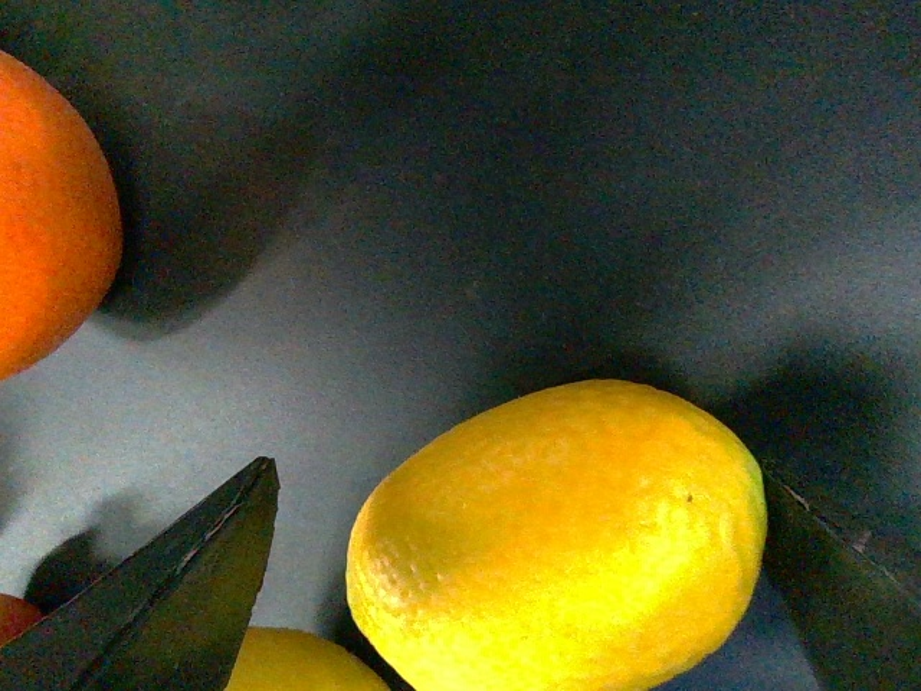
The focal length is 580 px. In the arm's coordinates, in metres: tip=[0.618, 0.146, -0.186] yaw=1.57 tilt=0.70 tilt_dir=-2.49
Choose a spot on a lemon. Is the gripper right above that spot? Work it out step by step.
Lemon: pixel (560, 531)
Going straight down, the gripper lands at: (505, 481)
Offset right in the picture ≈ 0.014 m
Offset up in the picture ≈ -0.004 m
Picture right, in the arm's axes = (cos(yaw), sin(yaw)) = (cos(1.57), sin(1.57)) = (0.001, 1.000)
Picture up, in the arm's axes = (-sin(yaw), cos(yaw)) = (-1.000, 0.001)
Move = offset right * picture right + offset up * picture up = 0.014 * (0.001, 1.000) + (-0.004) * (-1.000, 0.001) = (0.004, 0.014) m
Goal = tip + move = (0.618, 0.146) + (0.004, 0.014) = (0.622, 0.160) m
Distance to move = sqrt(0.004^2 + 0.014^2) = 0.015 m
Lined up (within 0.02 m)? 0.015 < 0.02, so yes
